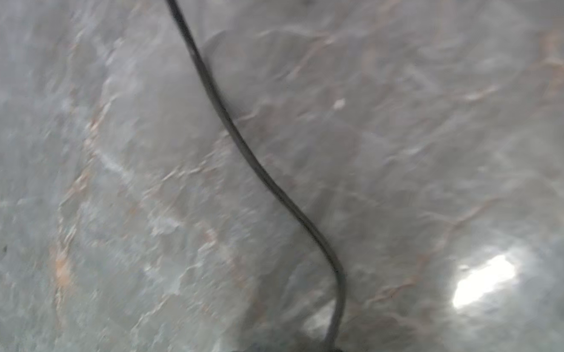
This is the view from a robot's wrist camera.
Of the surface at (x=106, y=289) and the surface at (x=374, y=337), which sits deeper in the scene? The surface at (x=106, y=289).
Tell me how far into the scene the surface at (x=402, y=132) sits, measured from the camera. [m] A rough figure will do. 0.08 meters.
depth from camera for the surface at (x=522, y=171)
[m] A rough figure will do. 0.07 meters.
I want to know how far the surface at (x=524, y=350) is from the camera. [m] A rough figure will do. 0.08 meters.
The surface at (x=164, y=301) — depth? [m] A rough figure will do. 0.12 meters.
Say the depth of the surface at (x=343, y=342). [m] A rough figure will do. 0.09 meters.
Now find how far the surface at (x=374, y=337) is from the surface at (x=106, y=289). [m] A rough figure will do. 0.12 meters.
